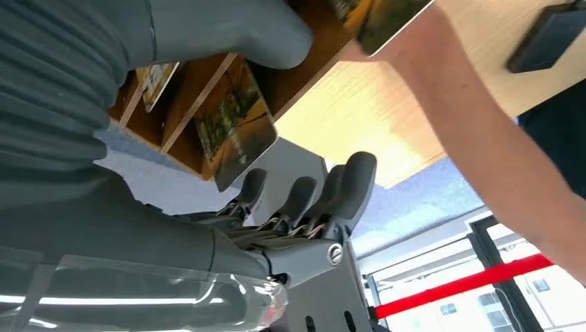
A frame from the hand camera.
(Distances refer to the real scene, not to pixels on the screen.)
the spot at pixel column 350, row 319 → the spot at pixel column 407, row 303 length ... 40 centimeters.
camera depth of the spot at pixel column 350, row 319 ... 53 centimeters.
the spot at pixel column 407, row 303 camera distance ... 84 centimeters.
